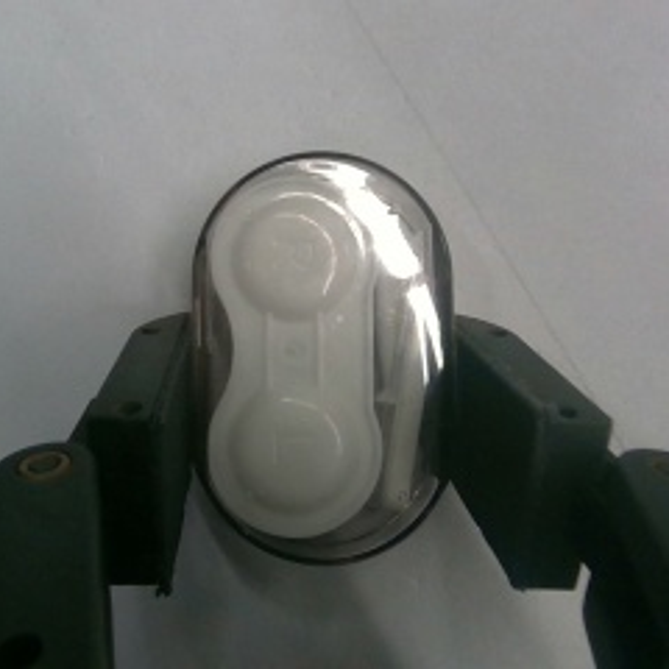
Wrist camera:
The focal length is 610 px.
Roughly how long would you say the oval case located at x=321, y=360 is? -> Around 6 centimetres long.
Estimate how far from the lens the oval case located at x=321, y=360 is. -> 8 centimetres from the camera.
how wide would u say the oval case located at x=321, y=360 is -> Looks like 4 centimetres.
